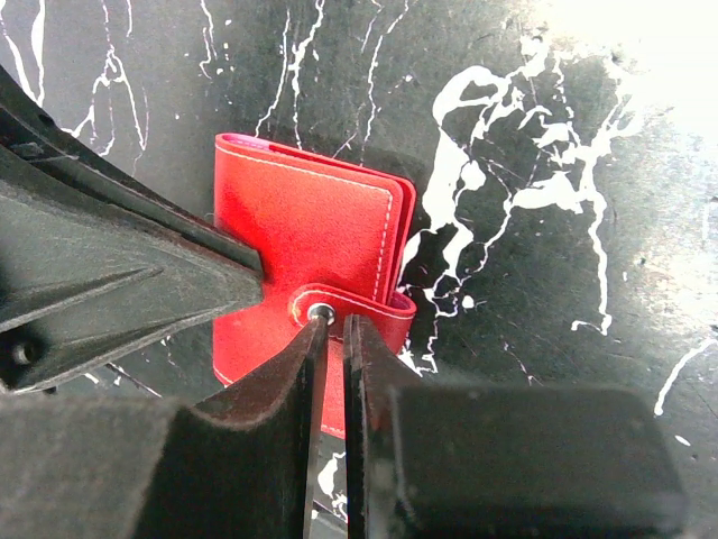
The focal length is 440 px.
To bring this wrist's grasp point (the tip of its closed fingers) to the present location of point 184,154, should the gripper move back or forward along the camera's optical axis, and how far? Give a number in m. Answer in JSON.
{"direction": "forward", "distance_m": 0.034}

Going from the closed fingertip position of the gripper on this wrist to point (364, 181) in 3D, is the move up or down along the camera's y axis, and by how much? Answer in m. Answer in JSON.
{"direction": "up", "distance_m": 0.046}

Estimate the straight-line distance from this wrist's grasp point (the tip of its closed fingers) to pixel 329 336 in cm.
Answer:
1.0

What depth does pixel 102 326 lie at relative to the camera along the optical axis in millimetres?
139

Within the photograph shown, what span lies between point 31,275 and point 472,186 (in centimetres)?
13.2

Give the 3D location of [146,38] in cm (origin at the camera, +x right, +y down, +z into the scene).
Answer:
(-8.3, -9.2, 17.1)

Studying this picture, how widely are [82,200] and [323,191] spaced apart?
0.069 meters

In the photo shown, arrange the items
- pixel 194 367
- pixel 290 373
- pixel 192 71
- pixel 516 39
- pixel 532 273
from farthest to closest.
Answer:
pixel 194 367 > pixel 192 71 > pixel 532 273 > pixel 516 39 > pixel 290 373

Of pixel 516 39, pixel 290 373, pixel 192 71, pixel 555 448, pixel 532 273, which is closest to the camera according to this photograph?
pixel 555 448

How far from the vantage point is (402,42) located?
0.433 ft

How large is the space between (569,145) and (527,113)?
0.048ft

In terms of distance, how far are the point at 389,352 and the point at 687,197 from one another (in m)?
0.090

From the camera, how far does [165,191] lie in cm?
19.5

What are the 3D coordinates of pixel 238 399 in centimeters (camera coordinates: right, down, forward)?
(-2.1, 2.2, 7.7)

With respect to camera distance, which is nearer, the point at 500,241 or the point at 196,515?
the point at 196,515

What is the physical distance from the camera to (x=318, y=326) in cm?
13.2

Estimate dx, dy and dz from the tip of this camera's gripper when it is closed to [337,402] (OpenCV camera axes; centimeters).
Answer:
(-0.1, 3.3, 2.0)

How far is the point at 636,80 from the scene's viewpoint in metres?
0.112

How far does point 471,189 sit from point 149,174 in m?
0.142

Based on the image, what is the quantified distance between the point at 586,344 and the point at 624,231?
3.8 centimetres

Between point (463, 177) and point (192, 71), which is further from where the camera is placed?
point (192, 71)

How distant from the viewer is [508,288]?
5.73 inches

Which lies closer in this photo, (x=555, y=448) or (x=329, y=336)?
(x=555, y=448)

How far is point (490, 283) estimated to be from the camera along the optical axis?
0.484 ft

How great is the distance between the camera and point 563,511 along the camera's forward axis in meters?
0.029

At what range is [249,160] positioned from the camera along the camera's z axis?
149mm

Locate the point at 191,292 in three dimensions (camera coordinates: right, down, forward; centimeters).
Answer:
(-5.5, 0.6, 14.3)
